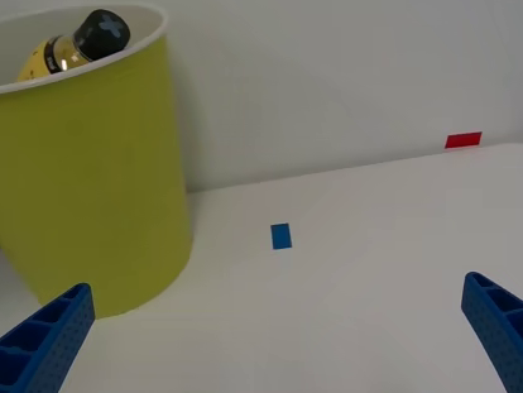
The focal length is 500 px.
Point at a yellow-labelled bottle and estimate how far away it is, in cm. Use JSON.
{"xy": [100, 34], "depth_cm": 32.0}
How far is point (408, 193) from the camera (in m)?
0.546
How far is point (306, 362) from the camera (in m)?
0.378
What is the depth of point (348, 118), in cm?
57.3
